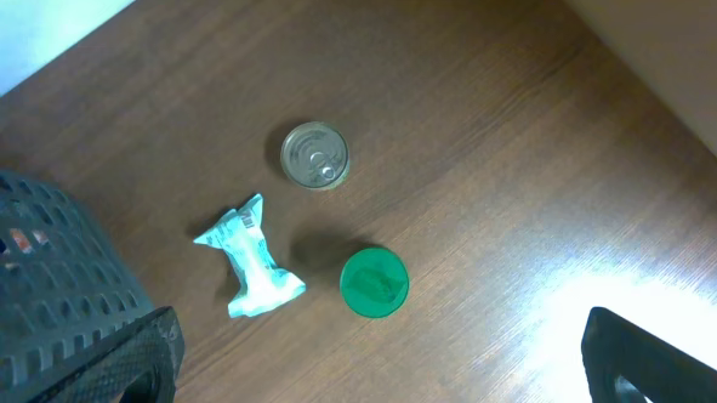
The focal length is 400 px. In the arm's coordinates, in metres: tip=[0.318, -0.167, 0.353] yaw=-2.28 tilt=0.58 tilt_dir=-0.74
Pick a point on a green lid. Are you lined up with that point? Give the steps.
Green lid: pixel (373, 279)
Where the gripper would land: (381, 266)
Gap right in the image ≈ -0.008 m
Gap up in the image ≈ -0.012 m
Image right, in the arm's axes = (cos(yaw), sin(yaw)) = (cos(-2.28), sin(-2.28)) = (-0.651, -0.759)
Image up, in the arm's axes = (-sin(yaw), cos(yaw)) = (0.759, -0.651)
Move = gap right · image right + gap up · image up = -0.008 · (-0.651, -0.759) + (-0.012) · (0.759, -0.651) = (-0.004, 0.014) m
New position = tip + move = (0.318, -0.167) + (-0.004, 0.014) = (0.314, -0.153) m
Distance to move = √((-0.004)² + 0.014²) = 0.015 m
Lined up (within 0.02 m)? 0.015 < 0.02, so yes
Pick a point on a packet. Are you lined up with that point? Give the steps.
Packet: pixel (271, 287)
Where the gripper would land: (381, 266)
Gap right in the image ≈ -0.115 m
Gap up in the image ≈ -0.024 m
Image right, in the arm's axes = (cos(yaw), sin(yaw)) = (cos(-2.28), sin(-2.28)) = (-0.651, -0.759)
Image up, in the arm's axes = (-sin(yaw), cos(yaw)) = (0.759, -0.651)
Move = gap right · image right + gap up · image up = -0.115 · (-0.651, -0.759) + (-0.024) · (0.759, -0.651) = (0.057, 0.103) m
New position = tip + move = (0.318, -0.167) + (0.057, 0.103) = (0.375, -0.064) m
Distance to move = √(0.057² + 0.103²) = 0.118 m
Lined up (within 0.02 m)? 0.118 ≥ 0.02, so no
